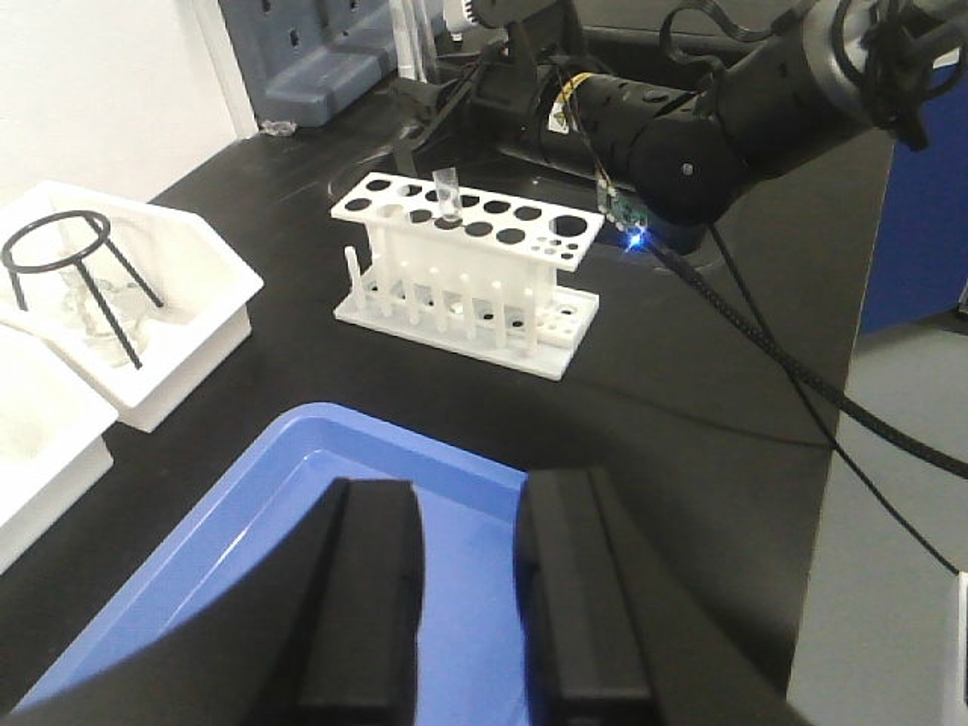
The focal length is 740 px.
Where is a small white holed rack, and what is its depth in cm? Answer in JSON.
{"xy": [465, 286], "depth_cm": 59.3}
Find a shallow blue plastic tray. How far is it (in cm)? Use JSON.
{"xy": [472, 642], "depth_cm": 43.5}
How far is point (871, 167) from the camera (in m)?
0.77
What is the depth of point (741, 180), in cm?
37.9
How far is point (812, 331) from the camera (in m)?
0.61
